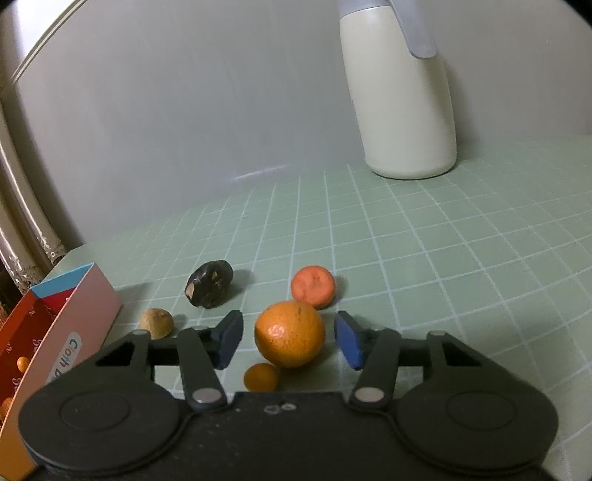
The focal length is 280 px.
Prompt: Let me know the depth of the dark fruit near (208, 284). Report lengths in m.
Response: 0.207 m

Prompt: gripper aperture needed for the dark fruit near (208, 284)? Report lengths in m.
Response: 0.033 m

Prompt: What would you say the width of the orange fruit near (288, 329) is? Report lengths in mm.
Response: 37 mm

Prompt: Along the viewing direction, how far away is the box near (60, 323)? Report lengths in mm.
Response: 168 mm

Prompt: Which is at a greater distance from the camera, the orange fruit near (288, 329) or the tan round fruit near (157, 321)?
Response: The tan round fruit

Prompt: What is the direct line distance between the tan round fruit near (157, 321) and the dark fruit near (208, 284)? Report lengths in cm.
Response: 5.2 cm

